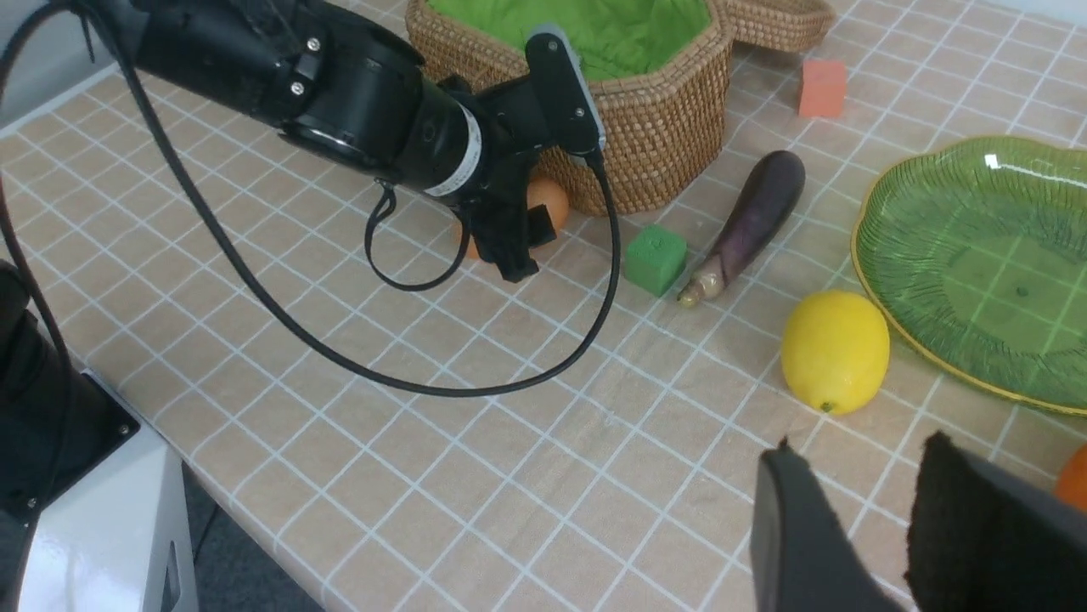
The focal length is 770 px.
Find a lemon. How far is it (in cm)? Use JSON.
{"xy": [836, 341], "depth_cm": 48.2}
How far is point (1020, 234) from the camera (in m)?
0.593
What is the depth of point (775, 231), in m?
0.603
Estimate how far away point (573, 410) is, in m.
0.541
